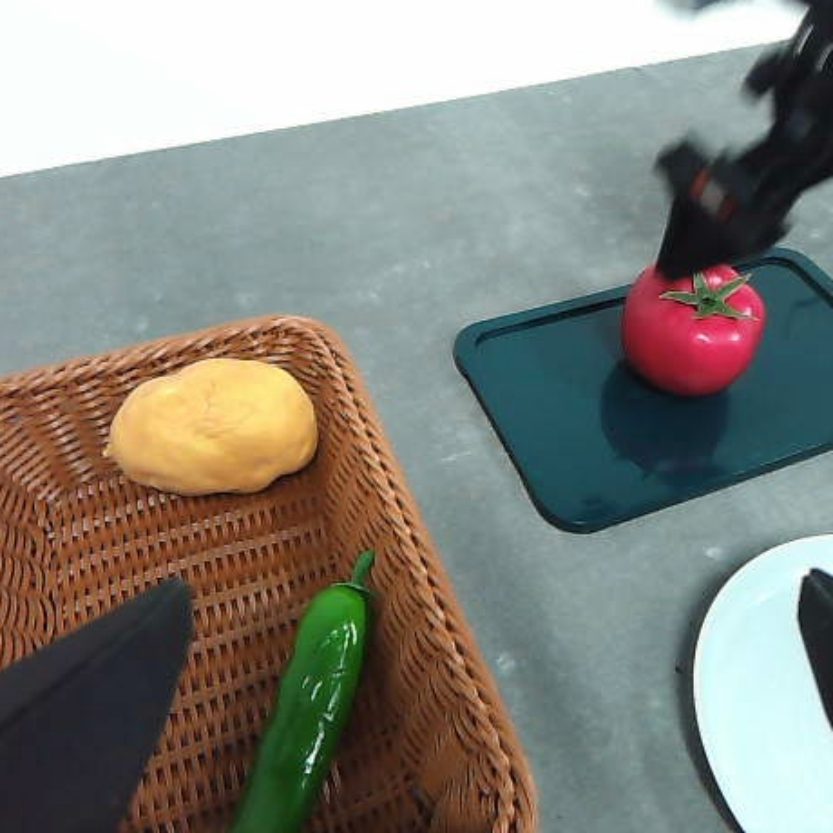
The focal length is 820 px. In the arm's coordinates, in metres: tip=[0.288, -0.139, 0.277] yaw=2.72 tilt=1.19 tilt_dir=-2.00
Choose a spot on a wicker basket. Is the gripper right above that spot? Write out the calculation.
Wicker basket: at (33, 535)
Going straight down, the gripper lands: below the picture
Gap right in the picture: about -0.223 m
Gap up in the picture: about 0.184 m
Picture right, in the arm's axes = (cos(yaw), sin(yaw)) = (cos(2.72), sin(2.72)) = (-0.912, 0.409)
Picture up, in the arm's axes = (-sin(yaw), cos(yaw)) = (-0.409, -0.912)
Move = gap right * picture right + gap up * picture up = -0.223 * (-0.912, 0.409) + 0.184 * (-0.409, -0.912) = (0.128, -0.259) m
Goal = tip + move = (0.288, -0.139) + (0.128, -0.259) = (0.416, -0.398) m
Distance to move = sqrt(0.128^2 + (-0.259)^2) = 0.289 m
Lined up (within 0.02 m)? 0.289 >= 0.02, so no
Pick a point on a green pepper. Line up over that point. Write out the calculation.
Green pepper: at (317, 683)
Going straight down, the gripper lands: below the picture
Gap right in the picture: about -0.070 m
Gap up in the picture: about 0.098 m
Picture right, in the arm's axes = (cos(yaw), sin(yaw)) = (cos(2.72), sin(2.72)) = (-0.912, 0.409)
Picture up, in the arm's axes = (-sin(yaw), cos(yaw)) = (-0.409, -0.912)
Move = gap right * picture right + gap up * picture up = -0.070 * (-0.912, 0.409) + 0.098 * (-0.409, -0.912) = (0.024, -0.118) m
Goal = tip + move = (0.288, -0.139) + (0.024, -0.118) = (0.312, -0.257) m
Distance to move = sqrt(0.024^2 + (-0.118)^2) = 0.120 m
Lined up to begin with (within 0.02 m)? 0.120 >= 0.02, so no
